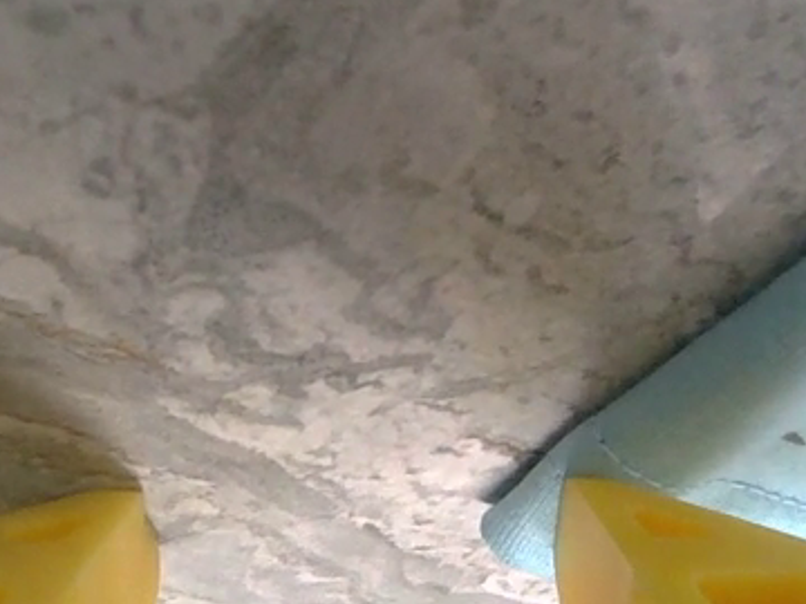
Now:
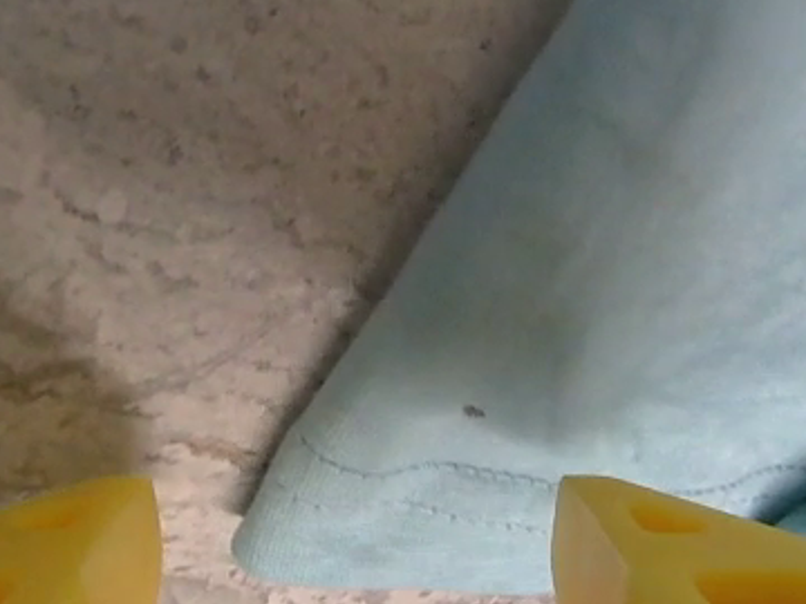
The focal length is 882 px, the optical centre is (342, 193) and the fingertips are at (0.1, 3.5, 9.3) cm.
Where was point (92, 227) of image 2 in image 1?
[493, 228]
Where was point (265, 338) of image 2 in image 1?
[605, 348]
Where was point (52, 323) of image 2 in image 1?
[408, 318]
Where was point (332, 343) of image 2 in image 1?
[663, 357]
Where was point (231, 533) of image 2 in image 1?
[479, 520]
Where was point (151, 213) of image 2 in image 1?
[557, 219]
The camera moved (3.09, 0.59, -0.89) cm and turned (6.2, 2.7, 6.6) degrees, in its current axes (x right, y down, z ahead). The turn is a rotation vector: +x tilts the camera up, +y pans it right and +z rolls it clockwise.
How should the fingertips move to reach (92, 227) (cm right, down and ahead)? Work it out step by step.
Match in image 1: (493, 228)
Lens distortion: small
Corrected for the turn = (493, 228) rotated by (-6.2, -2.7, -6.6) degrees = (460, 308)
Parallax in x = 460 - 92 = 368 px
Pixels from centre = 460 - 342 = 118 px
Depth = (focal length * move right - pixels from centre * move ahead) / parallax = (882 * 3.09 - 118 * (-0.89)) / 368 = (2725.38 - (-105.02)) / 368 = 2830.4 / 368 = 7.7 cm
Right of the camera = (x - centre x) * depth / focal length = (92 - 342) * 7.7 / 882 = -2.2 cm
Down from the camera = (y - centre y) * depth / focal length = (227 - 193) * 7.7 / 882 = 0.3 cm
From the fingertips = (right, down, depth) - fingertips = (-2.2, 0.3, 7.7) - (0.1, 3.5, 9.3) = (-2.3, -3.2, -1.6) cm
Would closing now pinch that exact spot? no
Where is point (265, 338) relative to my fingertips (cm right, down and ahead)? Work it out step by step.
Match in image 1: (605, 348)
Lens distortion: small
Corrected for the turn = (605, 348) rotated by (-6.2, -2.7, -6.6) degrees = (588, 416)
Parallax in x = 588 - 265 = 323 px
Pixels from centre = 588 - 342 = 246 px
Depth = (focal length * move right - pixels from centre * move ahead) / parallax = (882 * 3.09 - 246 * (-0.89)) / 323 = (2725.38 - (-218.94)) / 323 = 2944.32 / 323 = 9.1 cm
Right of the camera = (x - centre x) * depth / focal length = (265 - 342) * 9.1 / 882 = -0.8 cm
Down from the camera = (y - centre y) * depth / focal length = (338 - 193) * 9.1 / 882 = 1.5 cm
From the fingertips = (right, down, depth) - fingertips = (-0.8, 1.5, 9.1) - (0.1, 3.5, 9.3) = (-0.9, -2.0, -0.2) cm
Would closing now pinch that exact spot? no
